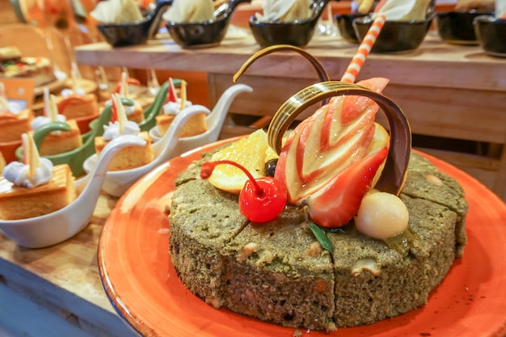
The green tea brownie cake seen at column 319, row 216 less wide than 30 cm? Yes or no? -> Yes.
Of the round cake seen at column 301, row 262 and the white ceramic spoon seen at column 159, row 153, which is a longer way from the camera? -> white ceramic spoon
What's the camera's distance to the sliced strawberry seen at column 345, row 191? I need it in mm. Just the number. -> 352
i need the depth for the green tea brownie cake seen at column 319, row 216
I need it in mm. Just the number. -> 361
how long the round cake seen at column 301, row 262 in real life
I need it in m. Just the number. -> 0.181
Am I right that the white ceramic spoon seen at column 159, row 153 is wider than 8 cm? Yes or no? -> No.
